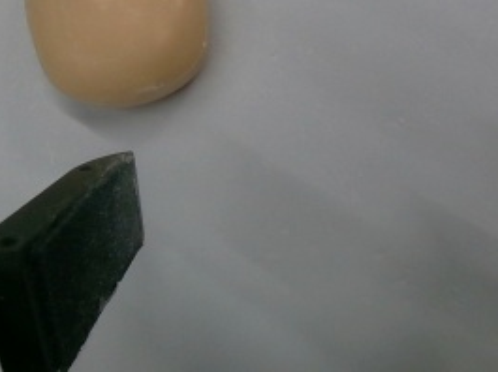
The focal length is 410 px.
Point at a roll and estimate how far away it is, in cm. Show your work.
Pixel: (119, 10)
Edges: (27, 14), (207, 14)
Size in pixels = 207 - 27 = 180 px
Real size: about 5.4 cm
Depth = focal length * real size / size in pixels = 410 * 5.4 / 180 = 12.3 cm
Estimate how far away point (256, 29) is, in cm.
14.5
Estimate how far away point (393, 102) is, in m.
0.13
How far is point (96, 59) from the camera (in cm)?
11.8
